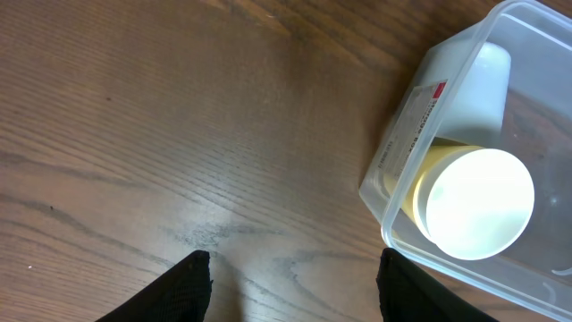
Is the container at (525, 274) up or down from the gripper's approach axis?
Down

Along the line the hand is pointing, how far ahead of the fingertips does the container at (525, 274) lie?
About 6.7in

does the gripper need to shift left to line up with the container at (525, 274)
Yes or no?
No

